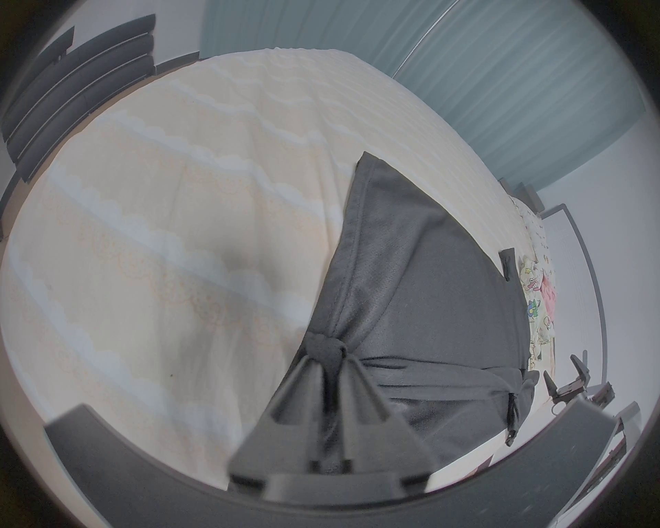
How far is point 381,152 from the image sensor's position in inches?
8.26

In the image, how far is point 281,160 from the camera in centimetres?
13.7

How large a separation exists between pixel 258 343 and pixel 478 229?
0.399 m

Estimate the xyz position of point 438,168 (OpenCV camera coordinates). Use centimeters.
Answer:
(21.3, -18.7, 28.9)

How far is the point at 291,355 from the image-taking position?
0.093 metres

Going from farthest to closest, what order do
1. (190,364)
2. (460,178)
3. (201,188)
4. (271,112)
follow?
(460,178)
(271,112)
(201,188)
(190,364)

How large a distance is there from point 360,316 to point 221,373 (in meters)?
0.090

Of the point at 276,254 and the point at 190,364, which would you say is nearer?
the point at 190,364

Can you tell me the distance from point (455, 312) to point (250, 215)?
0.730ft

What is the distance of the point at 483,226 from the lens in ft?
1.020

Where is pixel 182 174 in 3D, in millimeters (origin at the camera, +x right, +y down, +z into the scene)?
(-105, -65, 98)

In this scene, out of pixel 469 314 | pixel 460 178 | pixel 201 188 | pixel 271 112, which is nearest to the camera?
pixel 201 188

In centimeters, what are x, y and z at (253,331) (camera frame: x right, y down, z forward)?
(-4.1, 3.6, 8.9)

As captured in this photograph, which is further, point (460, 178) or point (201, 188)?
point (460, 178)

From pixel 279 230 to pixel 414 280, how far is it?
126 mm

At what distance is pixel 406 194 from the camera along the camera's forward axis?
7.56 inches

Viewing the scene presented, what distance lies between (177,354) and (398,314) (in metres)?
0.150

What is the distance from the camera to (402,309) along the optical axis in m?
0.140

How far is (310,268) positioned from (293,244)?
19 millimetres

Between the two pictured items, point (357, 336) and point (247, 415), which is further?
point (357, 336)

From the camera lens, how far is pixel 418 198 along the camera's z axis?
0.657 feet

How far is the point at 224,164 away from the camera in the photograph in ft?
0.375

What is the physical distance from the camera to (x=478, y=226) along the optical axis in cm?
29.2
